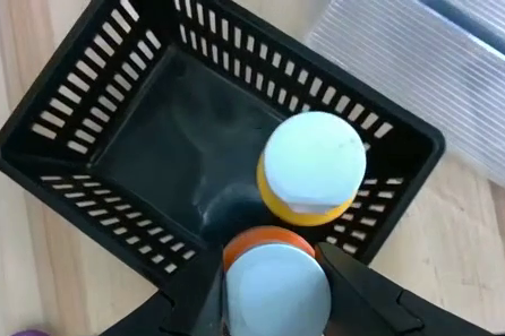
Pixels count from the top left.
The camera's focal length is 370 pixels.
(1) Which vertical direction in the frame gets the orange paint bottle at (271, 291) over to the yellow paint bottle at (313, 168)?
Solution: up
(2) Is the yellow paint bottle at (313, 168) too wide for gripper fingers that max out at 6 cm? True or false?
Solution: false
